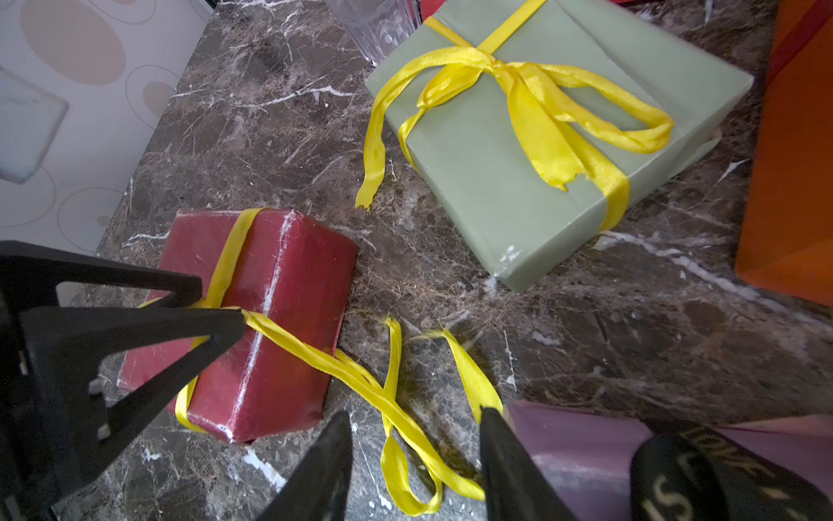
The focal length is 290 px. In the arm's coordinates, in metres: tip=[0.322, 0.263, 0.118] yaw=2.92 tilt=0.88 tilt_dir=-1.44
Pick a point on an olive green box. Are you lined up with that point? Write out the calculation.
Olive green box: at (525, 223)
Where the gripper would land if lowered straight down: (476, 400)
Gap right in the image ≈ 0.040 m
Gap up in the image ≈ 0.080 m
Image right, in the arm's axes = (cos(yaw), sin(yaw)) = (cos(2.92), sin(2.92)) = (-0.976, 0.220)
Image up, in the arm's axes = (-sin(yaw), cos(yaw)) = (-0.220, -0.976)
Move = gap right × image right + gap up × image up = 0.040 × (-0.976, 0.220) + 0.080 × (-0.220, -0.976) = (-0.057, -0.069) m
New position = tip + move = (0.322, 0.263) + (-0.057, -0.069) = (0.265, 0.194) m
Distance to move = √((-0.057)² + (-0.069)²) = 0.089 m
Lined up (within 0.02 m)? 0.089 ≥ 0.02, so no
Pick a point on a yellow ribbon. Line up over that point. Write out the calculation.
Yellow ribbon: at (562, 156)
Where the gripper would land if lowered straight down: (476, 400)
Gap right in the image ≈ 0.059 m
Gap up in the image ≈ 0.105 m
Image right, in the arm's axes = (cos(yaw), sin(yaw)) = (cos(2.92), sin(2.92)) = (-0.976, 0.220)
Image up, in the arm's axes = (-sin(yaw), cos(yaw)) = (-0.220, -0.976)
Move = gap right × image right + gap up × image up = 0.059 × (-0.976, 0.220) + 0.105 × (-0.220, -0.976) = (-0.081, -0.089) m
New position = tip + move = (0.322, 0.263) + (-0.081, -0.089) = (0.241, 0.174) m
Distance to move = √((-0.081)² + (-0.089)²) = 0.120 m
Lined up already (within 0.02 m)? 0.120 ≥ 0.02, so no
